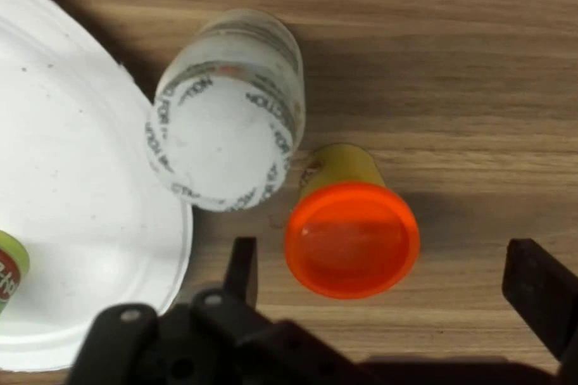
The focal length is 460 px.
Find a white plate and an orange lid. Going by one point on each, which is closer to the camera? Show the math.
White plate: pixel (18, 109), depth ≈ 20.2 cm
Orange lid: pixel (353, 232), depth ≈ 17.5 cm
Compare the depths: 17.5 < 20.2
Closer: orange lid
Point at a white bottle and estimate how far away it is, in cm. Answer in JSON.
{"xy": [224, 129], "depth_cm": 12.0}
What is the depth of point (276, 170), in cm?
12.6
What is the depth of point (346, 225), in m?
0.17
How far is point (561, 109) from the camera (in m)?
0.20
